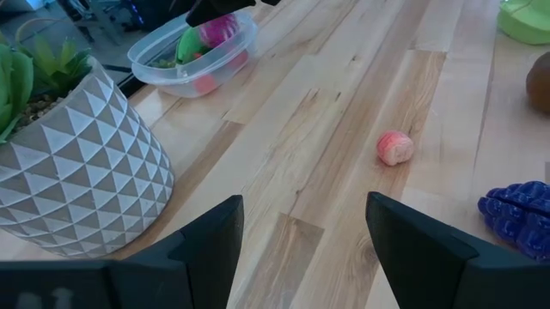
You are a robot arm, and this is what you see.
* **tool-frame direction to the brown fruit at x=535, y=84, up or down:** up
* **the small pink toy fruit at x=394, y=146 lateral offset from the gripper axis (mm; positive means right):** +83
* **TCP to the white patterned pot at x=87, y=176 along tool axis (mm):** 78
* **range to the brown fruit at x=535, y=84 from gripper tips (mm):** 247
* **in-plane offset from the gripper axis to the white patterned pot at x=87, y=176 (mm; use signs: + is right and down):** [-142, +22]
